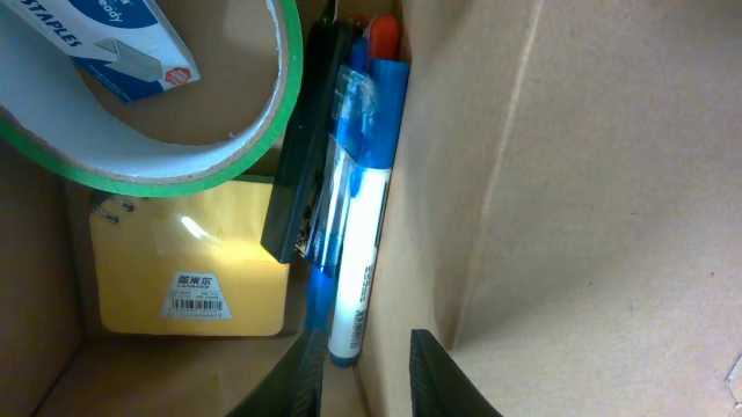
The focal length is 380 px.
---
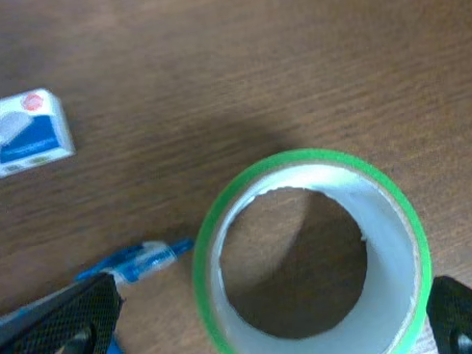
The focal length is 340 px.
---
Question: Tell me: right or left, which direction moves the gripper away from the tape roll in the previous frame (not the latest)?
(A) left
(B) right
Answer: B

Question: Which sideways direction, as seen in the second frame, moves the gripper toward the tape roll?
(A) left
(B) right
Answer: B

